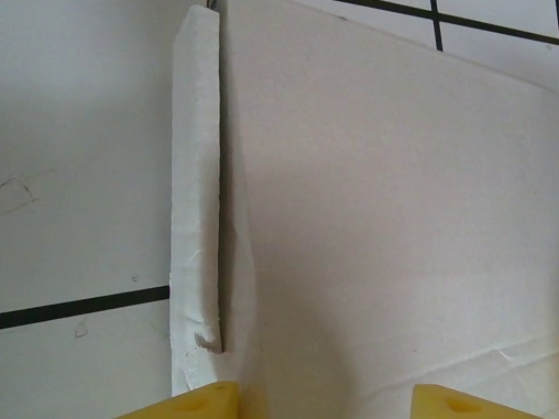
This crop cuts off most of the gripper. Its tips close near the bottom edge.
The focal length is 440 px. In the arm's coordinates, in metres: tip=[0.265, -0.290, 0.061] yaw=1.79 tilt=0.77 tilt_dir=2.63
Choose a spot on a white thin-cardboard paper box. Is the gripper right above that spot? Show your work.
White thin-cardboard paper box: at (416, 216)
Spot straight below the gripper: (306, 395)
Error right in the image: about 0.040 m
Error up in the image: about 0.046 m
Image right, in the arm's axes = (cos(yaw), sin(yaw)) = (cos(1.79), sin(1.79)) = (-0.217, 0.976)
Image up, in the arm's axes = (-sin(yaw), cos(yaw)) = (-0.976, -0.217)
Move = error right * image right + error up * image up = 0.040 * (-0.217, 0.976) + 0.046 * (-0.976, -0.217) = (-0.054, 0.029) m
Goal = tip + move = (0.265, -0.290) + (-0.054, 0.029) = (0.211, -0.261) m
Distance to move = sqrt((-0.054)^2 + 0.029^2) = 0.061 m
Lined up (within 0.02 m)? 0.061 >= 0.02, so no
